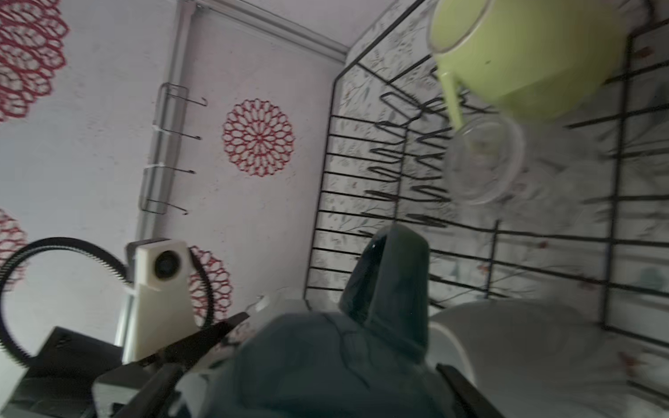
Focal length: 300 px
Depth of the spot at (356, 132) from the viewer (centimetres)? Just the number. 60.5
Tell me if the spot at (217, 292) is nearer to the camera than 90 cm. Yes.
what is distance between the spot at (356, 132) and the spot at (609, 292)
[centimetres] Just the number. 45.6
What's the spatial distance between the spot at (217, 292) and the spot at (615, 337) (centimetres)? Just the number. 64.9
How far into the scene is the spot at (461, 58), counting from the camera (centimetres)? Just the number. 20.9
